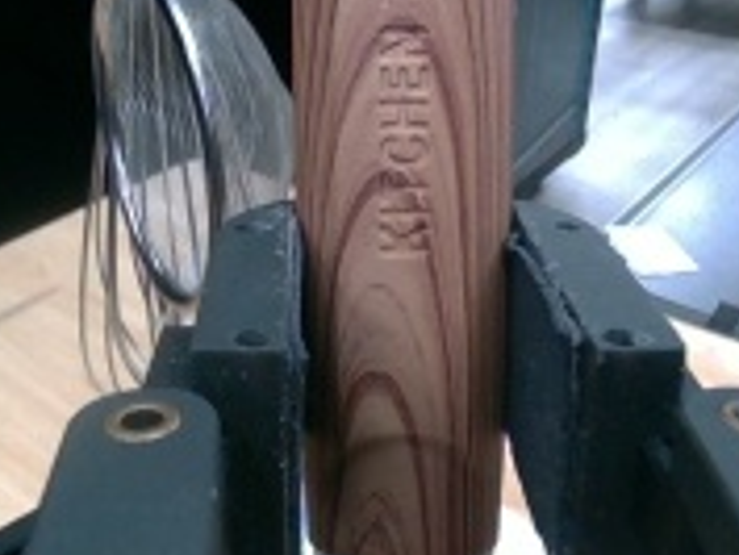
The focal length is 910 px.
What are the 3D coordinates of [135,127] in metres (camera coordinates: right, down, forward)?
(-0.046, -0.030, 0.178)

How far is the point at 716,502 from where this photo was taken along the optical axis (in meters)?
0.07

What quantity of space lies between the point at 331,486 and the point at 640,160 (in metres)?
2.28

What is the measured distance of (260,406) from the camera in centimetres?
7.6

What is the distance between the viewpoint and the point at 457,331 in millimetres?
93

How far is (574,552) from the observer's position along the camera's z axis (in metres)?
0.08

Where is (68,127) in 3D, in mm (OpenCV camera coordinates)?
(-451, -226, 1344)

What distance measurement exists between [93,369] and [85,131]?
0.95 m

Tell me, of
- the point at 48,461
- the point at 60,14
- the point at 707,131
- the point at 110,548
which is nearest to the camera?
the point at 110,548

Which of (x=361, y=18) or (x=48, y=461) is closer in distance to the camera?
(x=361, y=18)

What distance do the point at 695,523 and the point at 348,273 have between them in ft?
0.13

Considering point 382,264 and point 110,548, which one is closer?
point 110,548

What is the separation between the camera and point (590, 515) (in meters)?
0.08

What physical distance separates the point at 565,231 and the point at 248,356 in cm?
3.9

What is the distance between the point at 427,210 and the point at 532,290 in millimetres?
13

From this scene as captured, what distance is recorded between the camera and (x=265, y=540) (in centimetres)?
7.9

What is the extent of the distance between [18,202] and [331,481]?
52.68 inches

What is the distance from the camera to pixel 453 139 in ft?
0.30

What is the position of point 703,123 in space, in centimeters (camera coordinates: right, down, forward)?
(89.6, -41.6, 244.6)

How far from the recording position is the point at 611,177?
2179 mm

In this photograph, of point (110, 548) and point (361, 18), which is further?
point (361, 18)

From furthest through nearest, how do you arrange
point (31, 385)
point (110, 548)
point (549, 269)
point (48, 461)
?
point (31, 385), point (48, 461), point (549, 269), point (110, 548)

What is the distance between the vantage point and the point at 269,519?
0.259 feet
